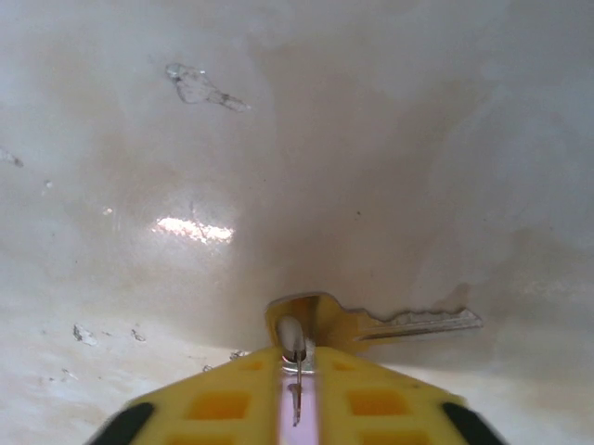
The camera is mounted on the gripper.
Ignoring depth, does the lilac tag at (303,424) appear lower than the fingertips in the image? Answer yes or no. yes
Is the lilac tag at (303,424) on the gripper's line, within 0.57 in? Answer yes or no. no
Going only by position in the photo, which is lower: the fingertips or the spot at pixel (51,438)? the spot at pixel (51,438)
